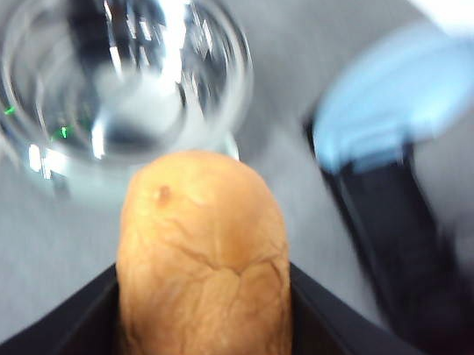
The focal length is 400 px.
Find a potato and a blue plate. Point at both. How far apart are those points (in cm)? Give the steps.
Potato: at (204, 273), depth ≈ 9.7 cm
Blue plate: at (391, 102), depth ≈ 46.8 cm
Offset across the image ≈ 25.0 cm
Depth offset = 46.8 − 9.7 = 37.1 cm
Distance = √(offset across the image² + depth offset²) = √(25.0² + 37.1²) = 44.7 cm
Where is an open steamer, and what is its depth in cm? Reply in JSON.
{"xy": [124, 85], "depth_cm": 46.6}
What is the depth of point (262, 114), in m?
0.52
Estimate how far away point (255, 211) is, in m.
0.10
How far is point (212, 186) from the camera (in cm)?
10.6
